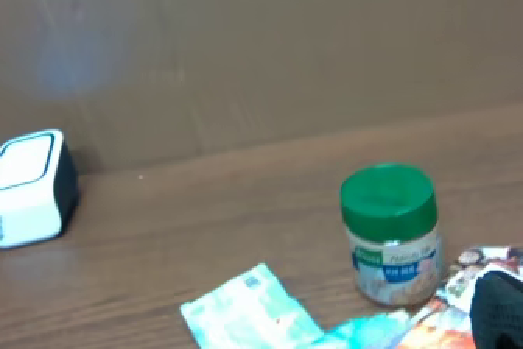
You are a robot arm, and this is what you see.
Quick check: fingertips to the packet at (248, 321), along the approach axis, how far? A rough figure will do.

192 mm

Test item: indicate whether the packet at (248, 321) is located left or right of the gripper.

right

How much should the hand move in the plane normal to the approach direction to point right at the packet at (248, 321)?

10 mm right and 215 mm down

